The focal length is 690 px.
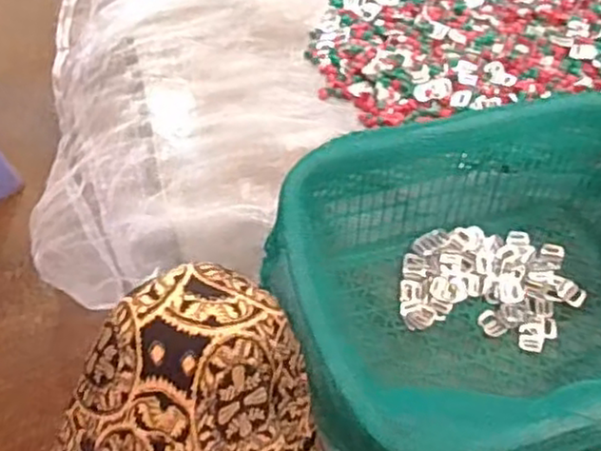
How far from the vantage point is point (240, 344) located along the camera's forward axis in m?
0.364

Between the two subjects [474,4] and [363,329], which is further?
[474,4]

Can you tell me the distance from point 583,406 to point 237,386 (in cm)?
35.6

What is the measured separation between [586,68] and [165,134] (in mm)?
604

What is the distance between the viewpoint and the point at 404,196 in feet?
2.659

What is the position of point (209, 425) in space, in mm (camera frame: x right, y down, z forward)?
(-48, 105, 363)

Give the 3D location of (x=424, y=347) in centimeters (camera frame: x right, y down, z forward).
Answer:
(14.3, 14.0, 79.2)

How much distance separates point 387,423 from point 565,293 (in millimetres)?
365

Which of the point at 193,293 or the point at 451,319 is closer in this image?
the point at 193,293

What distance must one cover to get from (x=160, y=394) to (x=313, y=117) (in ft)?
2.191

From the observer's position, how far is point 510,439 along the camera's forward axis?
561 mm

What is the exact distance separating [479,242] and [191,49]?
1.652ft

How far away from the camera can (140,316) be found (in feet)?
1.192

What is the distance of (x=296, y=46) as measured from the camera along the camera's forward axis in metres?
1.056

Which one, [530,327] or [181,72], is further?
[181,72]

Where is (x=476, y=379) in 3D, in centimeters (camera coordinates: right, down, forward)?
(19.8, 17.2, 77.2)

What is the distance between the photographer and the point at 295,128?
0.963 m

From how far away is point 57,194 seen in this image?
937mm

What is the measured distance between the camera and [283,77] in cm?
101.9

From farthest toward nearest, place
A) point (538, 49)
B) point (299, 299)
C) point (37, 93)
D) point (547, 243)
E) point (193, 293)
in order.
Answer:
point (37, 93)
point (538, 49)
point (547, 243)
point (299, 299)
point (193, 293)

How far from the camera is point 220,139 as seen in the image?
3.152ft

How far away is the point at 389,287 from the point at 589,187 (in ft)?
0.952

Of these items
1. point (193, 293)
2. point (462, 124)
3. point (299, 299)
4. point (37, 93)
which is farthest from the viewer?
point (37, 93)
